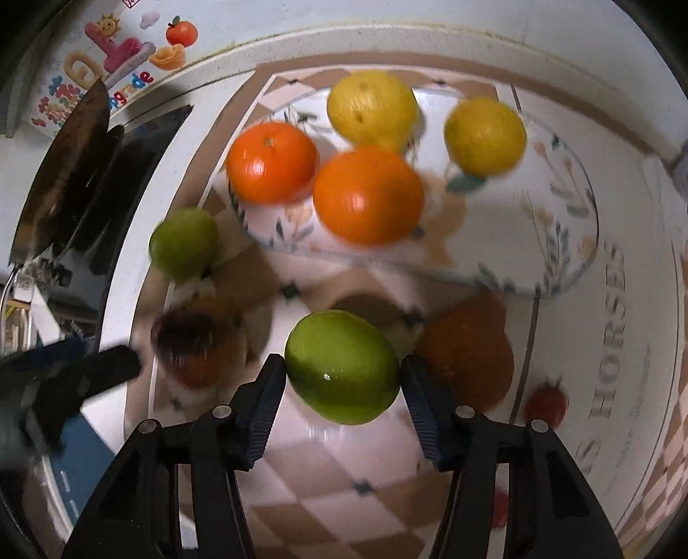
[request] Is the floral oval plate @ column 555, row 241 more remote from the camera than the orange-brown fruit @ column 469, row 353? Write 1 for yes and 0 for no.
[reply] 1
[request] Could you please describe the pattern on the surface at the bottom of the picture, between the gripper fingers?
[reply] Brown and pale checkered diamonds
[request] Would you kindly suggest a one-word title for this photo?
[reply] Fruit
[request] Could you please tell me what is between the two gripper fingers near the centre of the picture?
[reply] A round green fruit
